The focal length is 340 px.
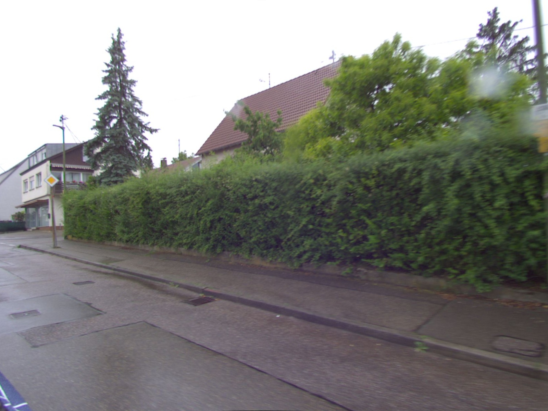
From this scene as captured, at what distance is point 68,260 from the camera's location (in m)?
11.2

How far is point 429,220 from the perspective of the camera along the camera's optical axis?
566 cm

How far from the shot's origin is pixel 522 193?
15.6ft

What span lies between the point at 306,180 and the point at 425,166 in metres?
2.18

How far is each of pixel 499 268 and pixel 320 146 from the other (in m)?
4.51

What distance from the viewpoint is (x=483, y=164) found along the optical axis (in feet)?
16.3

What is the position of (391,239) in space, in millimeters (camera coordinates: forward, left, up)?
(6117, -2081, -593)

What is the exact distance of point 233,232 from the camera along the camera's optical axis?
917cm

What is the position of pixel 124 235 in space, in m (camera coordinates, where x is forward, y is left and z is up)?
(12.90, 5.71, -1.11)

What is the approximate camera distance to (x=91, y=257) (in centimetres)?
1114

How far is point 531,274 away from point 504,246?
0.46 metres

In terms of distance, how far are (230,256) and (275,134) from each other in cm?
540

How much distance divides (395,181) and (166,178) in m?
7.30

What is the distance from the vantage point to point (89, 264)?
1006cm

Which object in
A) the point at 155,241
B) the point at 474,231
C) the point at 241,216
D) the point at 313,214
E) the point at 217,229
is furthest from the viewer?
the point at 155,241

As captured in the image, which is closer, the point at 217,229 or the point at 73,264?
the point at 217,229

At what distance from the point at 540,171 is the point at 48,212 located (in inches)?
1563

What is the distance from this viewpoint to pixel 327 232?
690 centimetres

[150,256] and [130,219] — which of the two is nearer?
[150,256]

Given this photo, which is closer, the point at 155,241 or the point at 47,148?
the point at 155,241

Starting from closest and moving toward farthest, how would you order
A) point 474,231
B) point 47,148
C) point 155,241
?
point 474,231, point 155,241, point 47,148

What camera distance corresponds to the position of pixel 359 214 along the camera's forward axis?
634 cm

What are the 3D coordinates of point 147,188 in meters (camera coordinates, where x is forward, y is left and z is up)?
(11.12, 4.16, 0.55)
